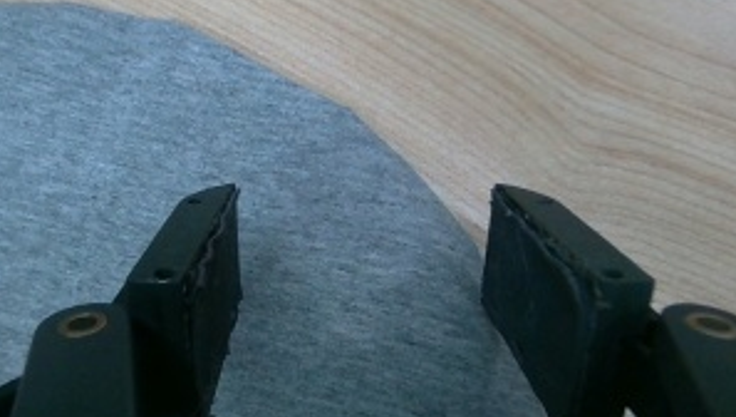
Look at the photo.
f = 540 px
Relative to the camera, pixel (457, 299) sits at a depth of 10.9 cm.
The z-distance from the camera to pixel (189, 63) is 12.1 cm.
In camera coordinates, pixel (702, 232) has a depth of 12.5 cm.
The distance separating pixel (457, 299) and pixel (157, 202) is roughly 6.6 cm.
The depth of pixel (63, 274) is 10.8 cm.
